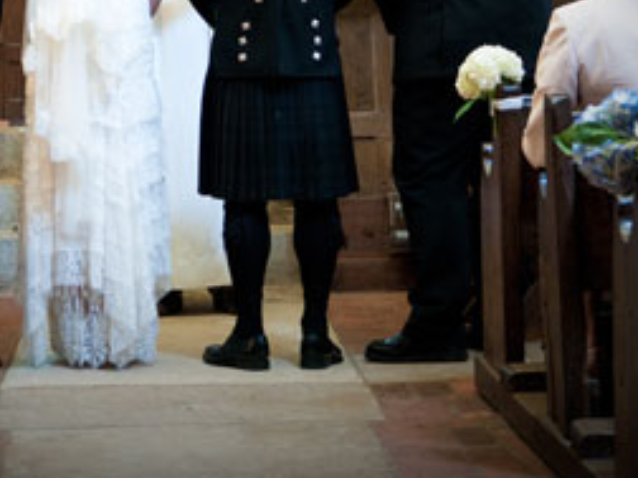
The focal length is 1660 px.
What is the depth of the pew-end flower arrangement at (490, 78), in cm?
458.6
